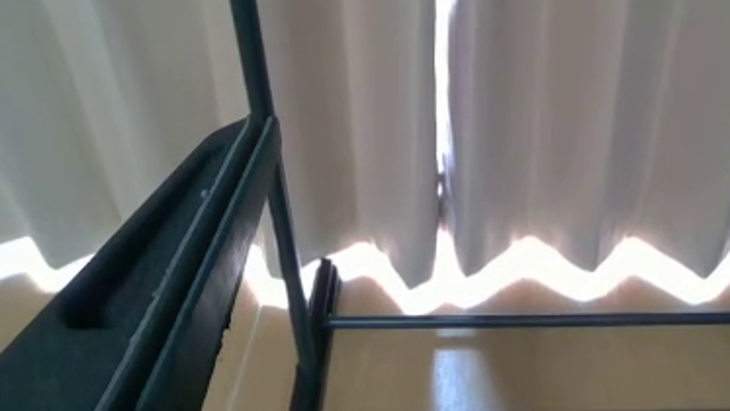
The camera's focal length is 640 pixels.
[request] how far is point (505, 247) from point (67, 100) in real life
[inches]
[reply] 26.4 in
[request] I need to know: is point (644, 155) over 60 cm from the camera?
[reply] yes
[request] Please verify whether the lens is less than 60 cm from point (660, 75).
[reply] no
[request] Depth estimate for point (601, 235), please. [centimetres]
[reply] 95.7 cm
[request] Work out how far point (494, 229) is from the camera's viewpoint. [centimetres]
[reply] 98.9 cm
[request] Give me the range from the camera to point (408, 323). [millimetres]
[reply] 975 mm
